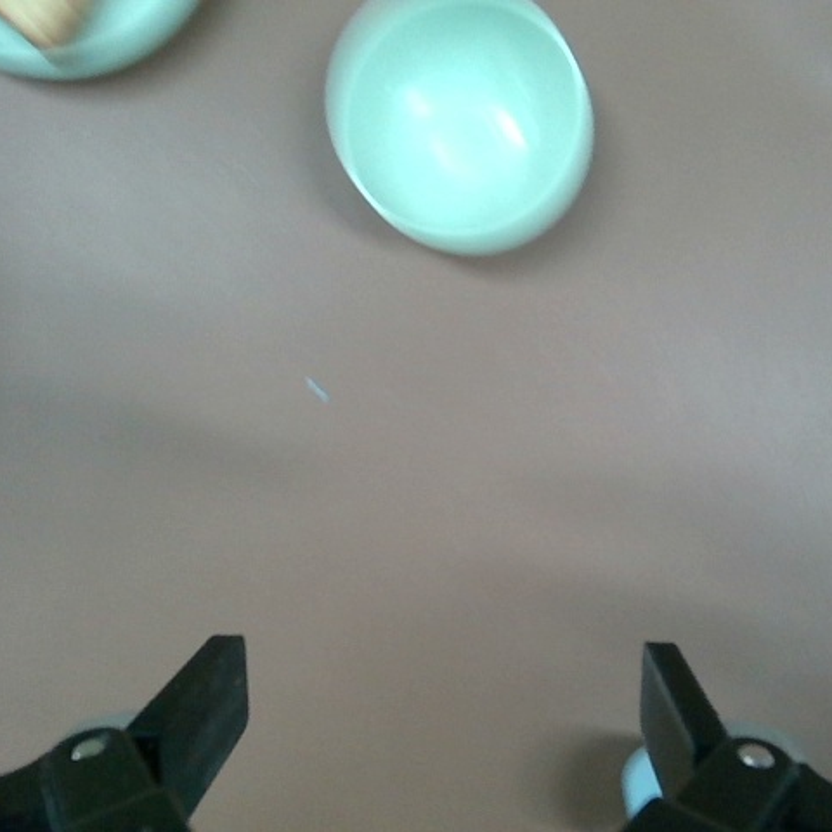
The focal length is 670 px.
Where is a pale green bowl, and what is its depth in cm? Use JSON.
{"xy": [456, 99], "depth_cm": 39.2}
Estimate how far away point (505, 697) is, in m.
0.446
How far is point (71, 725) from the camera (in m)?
0.431
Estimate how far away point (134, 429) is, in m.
0.415
